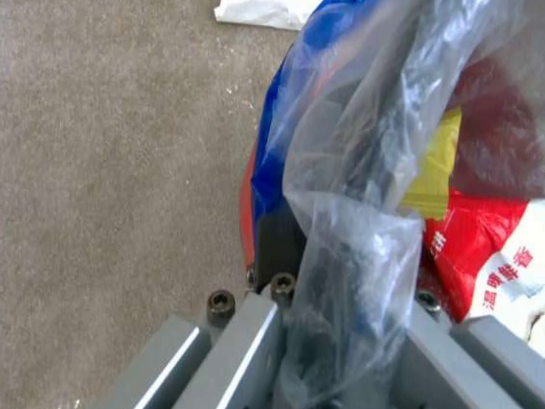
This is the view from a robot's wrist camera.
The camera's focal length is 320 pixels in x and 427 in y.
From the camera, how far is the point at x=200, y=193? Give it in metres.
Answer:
0.391
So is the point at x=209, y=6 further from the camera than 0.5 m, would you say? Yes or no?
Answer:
No
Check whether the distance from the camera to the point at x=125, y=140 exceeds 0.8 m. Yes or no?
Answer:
No
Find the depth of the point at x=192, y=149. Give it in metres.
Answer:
0.393
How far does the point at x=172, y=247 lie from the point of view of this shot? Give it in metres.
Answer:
0.379
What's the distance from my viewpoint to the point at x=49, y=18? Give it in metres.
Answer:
0.366
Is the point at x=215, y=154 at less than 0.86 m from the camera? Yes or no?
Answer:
Yes
